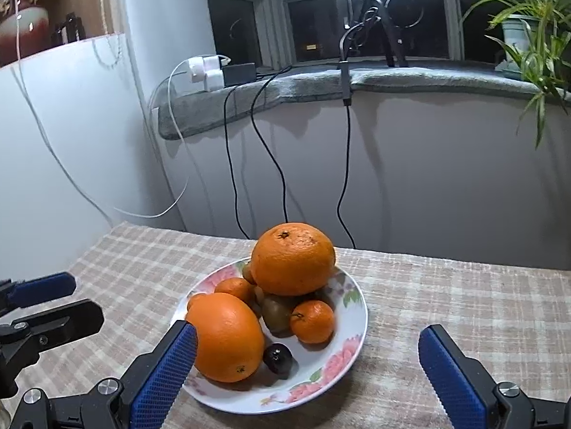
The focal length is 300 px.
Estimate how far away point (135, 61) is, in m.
0.482
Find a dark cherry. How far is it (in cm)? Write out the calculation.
Pixel: (278, 356)
Edge pixels: (266, 346), (292, 372)
Size in pixels = sqrt((292 - 266)^2 + (372 - 346)^2) = 37 px
Actual size ≈ 2.9 cm
Distance from the camera = focal length * actual size / size in pixels = 300 * 2.9 / 37 = 23.5 cm
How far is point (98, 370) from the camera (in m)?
0.243
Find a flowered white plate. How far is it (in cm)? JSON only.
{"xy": [348, 355], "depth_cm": 20.8}
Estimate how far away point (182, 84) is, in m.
0.605
